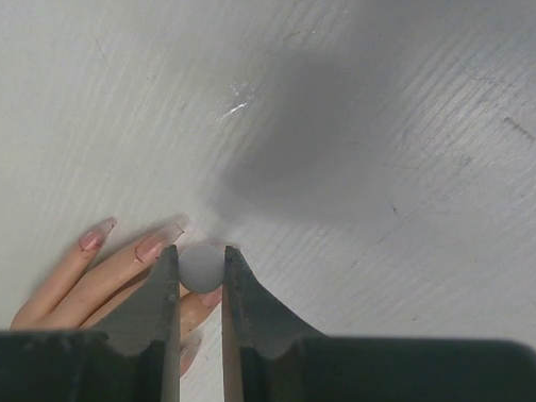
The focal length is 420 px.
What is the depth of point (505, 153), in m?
0.126
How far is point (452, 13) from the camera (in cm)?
11.5
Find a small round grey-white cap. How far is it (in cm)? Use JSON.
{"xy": [202, 261], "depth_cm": 13.1}
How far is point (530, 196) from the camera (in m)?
0.129
